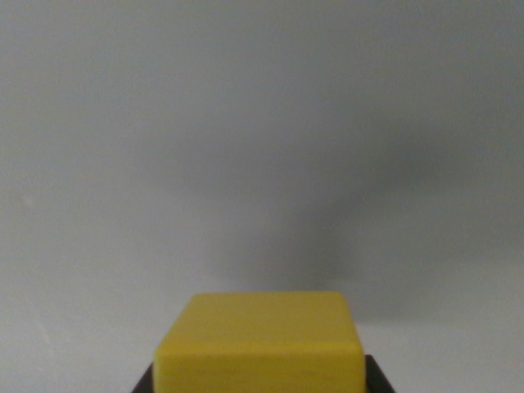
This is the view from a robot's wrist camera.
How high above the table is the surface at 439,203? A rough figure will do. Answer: Approx. 0 mm
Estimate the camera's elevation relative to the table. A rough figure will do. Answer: Approx. 183 mm
